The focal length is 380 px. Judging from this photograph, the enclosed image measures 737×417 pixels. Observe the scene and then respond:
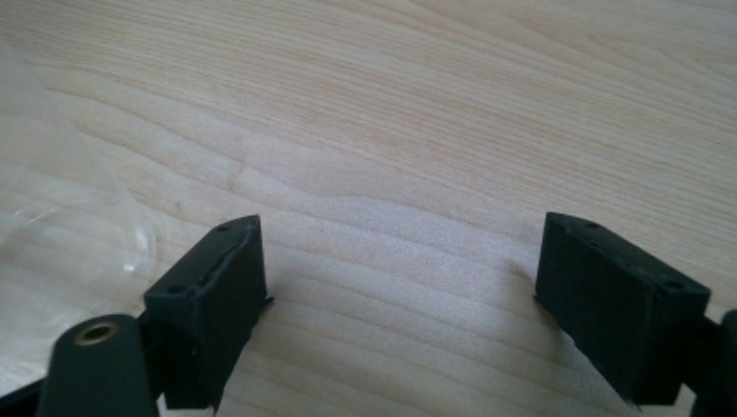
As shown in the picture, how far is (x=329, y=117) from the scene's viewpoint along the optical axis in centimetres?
13.5

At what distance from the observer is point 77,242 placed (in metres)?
0.111

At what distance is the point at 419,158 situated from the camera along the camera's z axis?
4.95 inches

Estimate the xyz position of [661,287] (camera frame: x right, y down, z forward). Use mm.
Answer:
(46, 12, 59)

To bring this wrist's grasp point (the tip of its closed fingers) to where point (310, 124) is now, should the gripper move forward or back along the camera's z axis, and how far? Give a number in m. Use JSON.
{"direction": "forward", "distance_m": 0.021}

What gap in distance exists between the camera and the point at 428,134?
0.131m

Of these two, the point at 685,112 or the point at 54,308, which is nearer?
the point at 54,308

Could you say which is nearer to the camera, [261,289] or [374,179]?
[261,289]

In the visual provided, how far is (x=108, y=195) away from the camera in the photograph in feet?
0.391

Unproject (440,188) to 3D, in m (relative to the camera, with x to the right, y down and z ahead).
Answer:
(0.023, -0.006, 0.120)

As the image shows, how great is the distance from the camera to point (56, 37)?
0.158 meters

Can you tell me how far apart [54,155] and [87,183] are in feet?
0.063

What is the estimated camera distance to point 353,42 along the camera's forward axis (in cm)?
15.5

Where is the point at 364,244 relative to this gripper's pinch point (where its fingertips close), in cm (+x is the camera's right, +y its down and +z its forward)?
(-1.0, 0.4, -0.2)

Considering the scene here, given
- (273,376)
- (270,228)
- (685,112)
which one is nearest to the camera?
(273,376)

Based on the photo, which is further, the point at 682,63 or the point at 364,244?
the point at 682,63

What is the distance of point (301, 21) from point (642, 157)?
14.1cm

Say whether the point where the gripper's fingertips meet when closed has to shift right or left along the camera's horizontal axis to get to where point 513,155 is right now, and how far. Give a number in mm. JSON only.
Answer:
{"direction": "right", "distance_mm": 40}

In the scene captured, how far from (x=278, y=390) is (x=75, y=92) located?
0.135 m

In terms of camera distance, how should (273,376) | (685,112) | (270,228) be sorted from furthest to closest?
(685,112)
(270,228)
(273,376)

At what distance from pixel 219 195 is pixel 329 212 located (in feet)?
0.116

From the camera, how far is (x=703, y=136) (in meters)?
0.130

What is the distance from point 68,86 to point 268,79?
7.6 cm

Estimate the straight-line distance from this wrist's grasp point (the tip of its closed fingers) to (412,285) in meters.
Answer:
0.017

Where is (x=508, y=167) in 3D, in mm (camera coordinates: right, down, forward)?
(46, -13, 124)

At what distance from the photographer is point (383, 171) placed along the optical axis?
0.405 feet

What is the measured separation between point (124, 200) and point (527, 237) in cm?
12.4
